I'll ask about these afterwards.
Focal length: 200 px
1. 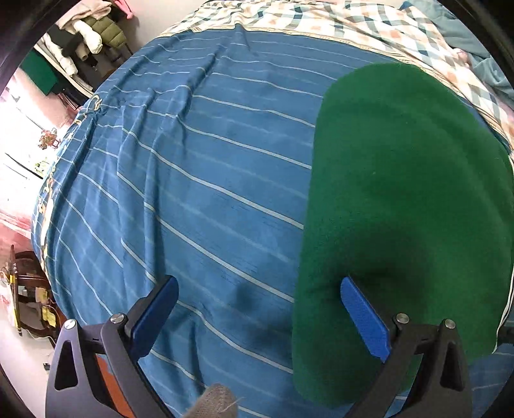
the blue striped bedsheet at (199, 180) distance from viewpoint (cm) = 24
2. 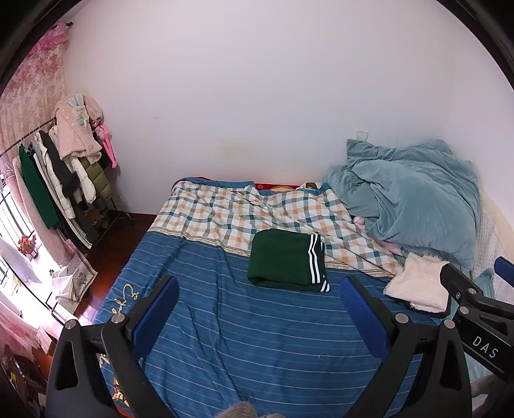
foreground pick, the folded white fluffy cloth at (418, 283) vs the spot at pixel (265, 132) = folded white fluffy cloth at (418, 283)
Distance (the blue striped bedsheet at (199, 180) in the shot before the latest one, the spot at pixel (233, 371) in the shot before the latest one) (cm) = 23
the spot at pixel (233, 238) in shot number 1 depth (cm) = 21
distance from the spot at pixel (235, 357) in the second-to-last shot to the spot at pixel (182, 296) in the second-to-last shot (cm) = 9
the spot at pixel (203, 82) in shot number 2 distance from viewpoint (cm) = 97
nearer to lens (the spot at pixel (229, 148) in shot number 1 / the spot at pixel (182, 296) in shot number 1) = spot at pixel (182, 296) in shot number 1
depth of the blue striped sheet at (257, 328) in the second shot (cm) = 63
